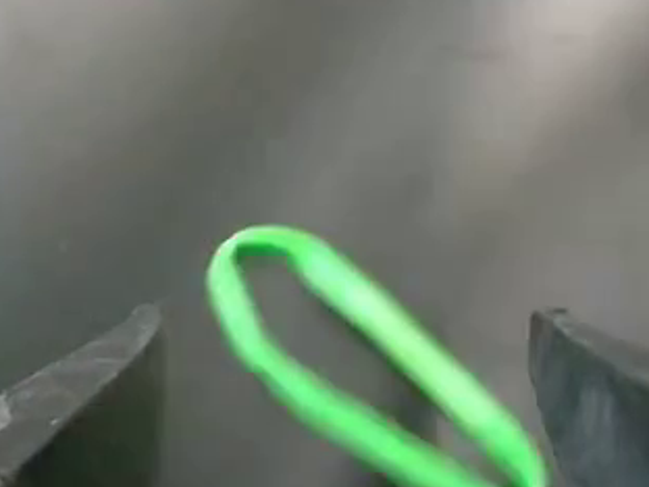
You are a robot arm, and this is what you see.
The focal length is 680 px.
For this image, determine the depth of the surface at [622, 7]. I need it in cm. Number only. 19.3
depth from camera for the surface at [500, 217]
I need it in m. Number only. 0.157
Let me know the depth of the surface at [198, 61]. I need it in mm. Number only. 159
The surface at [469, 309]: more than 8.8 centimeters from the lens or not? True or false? true
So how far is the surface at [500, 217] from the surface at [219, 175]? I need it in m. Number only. 0.065
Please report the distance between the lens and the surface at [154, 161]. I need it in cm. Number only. 14.6
